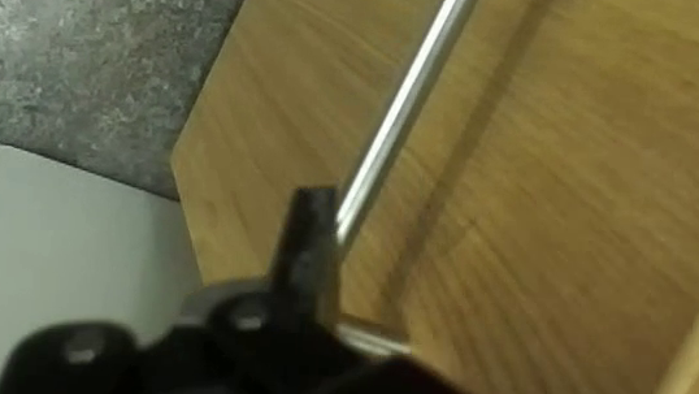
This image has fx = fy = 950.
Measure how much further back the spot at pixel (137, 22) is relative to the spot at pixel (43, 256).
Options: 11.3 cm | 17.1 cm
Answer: 17.1 cm
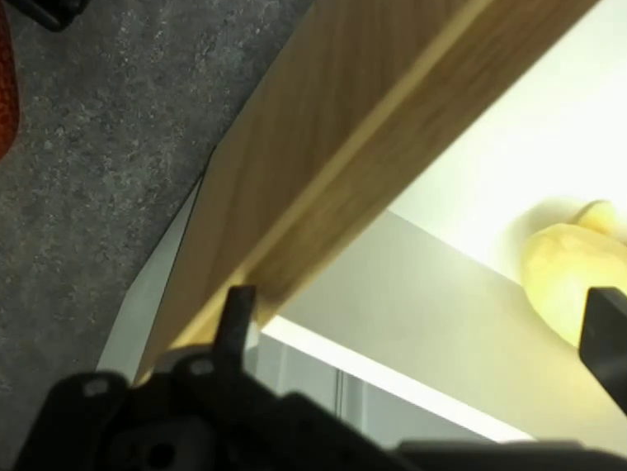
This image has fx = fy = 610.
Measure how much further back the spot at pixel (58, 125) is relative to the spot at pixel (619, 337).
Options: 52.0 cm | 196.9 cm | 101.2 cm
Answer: 101.2 cm
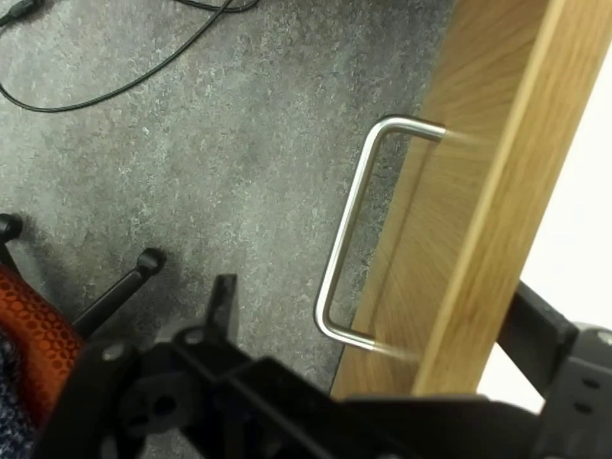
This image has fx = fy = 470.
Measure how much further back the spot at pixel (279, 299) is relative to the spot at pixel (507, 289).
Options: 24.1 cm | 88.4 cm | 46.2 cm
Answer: 88.4 cm
